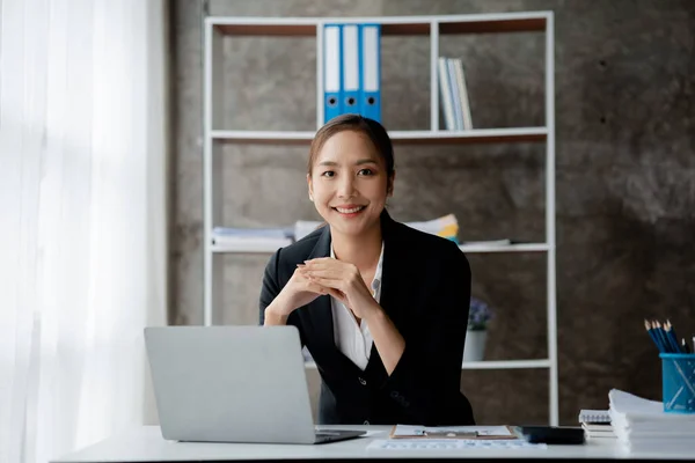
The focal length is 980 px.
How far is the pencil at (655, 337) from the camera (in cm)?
172.7
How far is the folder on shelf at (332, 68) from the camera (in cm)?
347.5
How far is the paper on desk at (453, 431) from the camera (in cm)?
183.5
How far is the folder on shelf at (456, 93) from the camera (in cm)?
351.8
